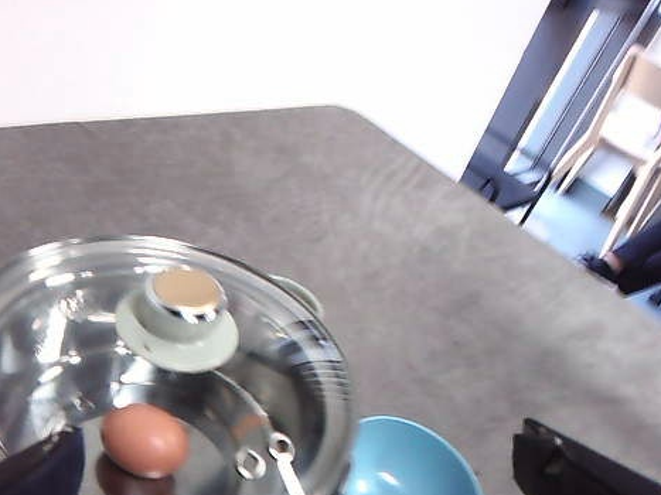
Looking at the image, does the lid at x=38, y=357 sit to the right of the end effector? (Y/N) N
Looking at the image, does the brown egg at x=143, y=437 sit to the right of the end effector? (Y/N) N
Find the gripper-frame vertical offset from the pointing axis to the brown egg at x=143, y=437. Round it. 6 inches down
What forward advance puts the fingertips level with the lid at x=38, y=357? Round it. 10 inches
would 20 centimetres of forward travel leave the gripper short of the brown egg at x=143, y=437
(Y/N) Y
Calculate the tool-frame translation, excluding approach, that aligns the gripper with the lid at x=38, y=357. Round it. 7 inches left; 4 inches down
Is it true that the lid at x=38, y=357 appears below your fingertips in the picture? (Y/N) N
